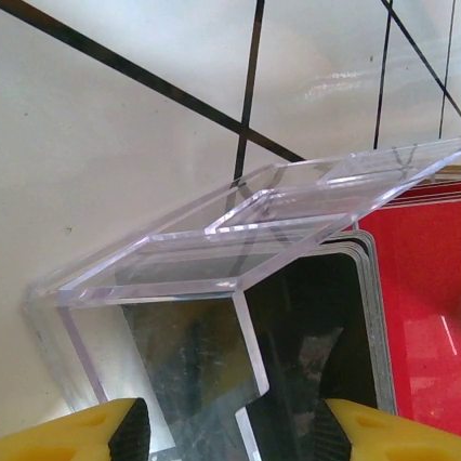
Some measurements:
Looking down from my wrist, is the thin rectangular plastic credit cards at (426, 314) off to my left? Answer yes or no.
No.
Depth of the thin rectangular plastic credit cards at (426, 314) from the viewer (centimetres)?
11cm.
